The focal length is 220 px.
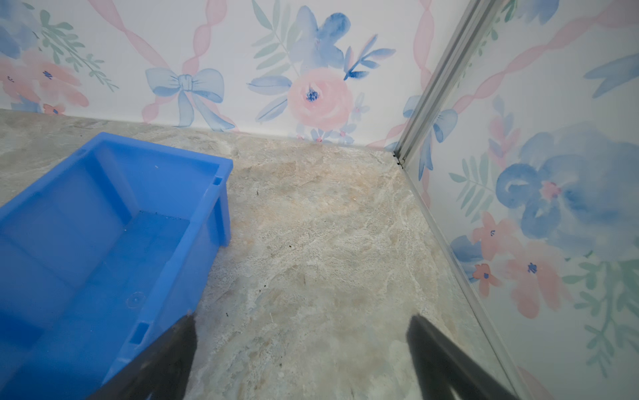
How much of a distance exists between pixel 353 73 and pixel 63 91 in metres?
0.563

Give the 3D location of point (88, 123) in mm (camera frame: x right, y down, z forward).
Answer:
(-414, -135, 429)

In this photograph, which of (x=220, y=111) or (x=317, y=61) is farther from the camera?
(x=220, y=111)

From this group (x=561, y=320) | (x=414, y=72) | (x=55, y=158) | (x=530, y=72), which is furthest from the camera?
(x=414, y=72)

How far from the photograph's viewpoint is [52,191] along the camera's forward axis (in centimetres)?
20.4

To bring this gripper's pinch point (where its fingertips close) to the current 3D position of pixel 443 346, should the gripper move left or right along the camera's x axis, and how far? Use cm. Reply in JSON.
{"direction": "right", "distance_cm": 4.7}

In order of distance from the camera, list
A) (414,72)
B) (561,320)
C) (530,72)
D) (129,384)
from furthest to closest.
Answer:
(414,72), (530,72), (561,320), (129,384)

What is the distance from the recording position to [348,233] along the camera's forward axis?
1.183ft

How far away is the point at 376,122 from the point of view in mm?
534

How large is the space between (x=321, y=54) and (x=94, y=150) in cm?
38.3

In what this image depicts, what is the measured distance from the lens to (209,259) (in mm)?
272

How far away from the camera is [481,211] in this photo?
38.1 cm

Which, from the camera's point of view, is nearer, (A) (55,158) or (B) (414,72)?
(A) (55,158)

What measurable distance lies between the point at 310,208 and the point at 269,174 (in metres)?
0.102

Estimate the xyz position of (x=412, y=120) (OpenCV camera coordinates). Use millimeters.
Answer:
(254, -171, 525)

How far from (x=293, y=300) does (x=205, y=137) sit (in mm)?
351

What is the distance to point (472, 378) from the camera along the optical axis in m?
0.061

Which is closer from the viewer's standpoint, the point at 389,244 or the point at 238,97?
the point at 389,244

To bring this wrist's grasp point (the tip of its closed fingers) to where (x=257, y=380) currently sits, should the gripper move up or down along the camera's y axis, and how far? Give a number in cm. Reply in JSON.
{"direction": "down", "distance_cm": 12.0}

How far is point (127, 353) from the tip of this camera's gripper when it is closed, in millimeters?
117

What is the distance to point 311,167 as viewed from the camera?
0.452 metres

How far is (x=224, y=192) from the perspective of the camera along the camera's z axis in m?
0.247

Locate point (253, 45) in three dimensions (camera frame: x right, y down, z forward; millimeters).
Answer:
(-93, -262, 411)

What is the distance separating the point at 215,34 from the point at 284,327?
452mm

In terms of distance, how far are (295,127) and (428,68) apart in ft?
0.987

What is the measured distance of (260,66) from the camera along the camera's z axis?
17.11 inches

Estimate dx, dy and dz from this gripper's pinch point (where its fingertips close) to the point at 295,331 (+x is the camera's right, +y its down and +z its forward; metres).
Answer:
(-0.009, 0.093, 0.163)
